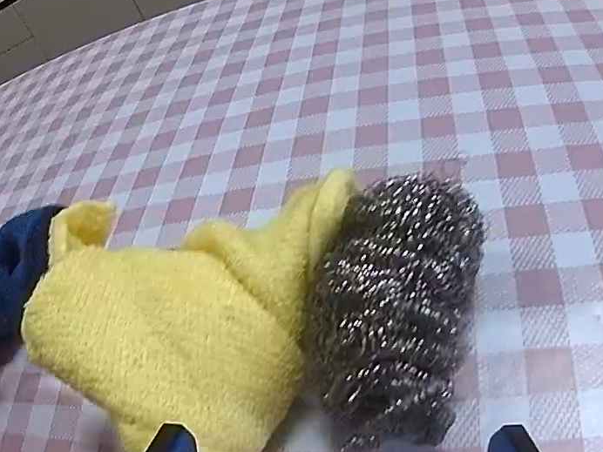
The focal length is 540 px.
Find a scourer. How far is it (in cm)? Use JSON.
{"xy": [396, 305], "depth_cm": 13.1}
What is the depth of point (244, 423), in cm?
13.8
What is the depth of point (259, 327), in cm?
14.0
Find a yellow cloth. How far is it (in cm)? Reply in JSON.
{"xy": [169, 331], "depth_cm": 13.6}
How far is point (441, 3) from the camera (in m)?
0.282
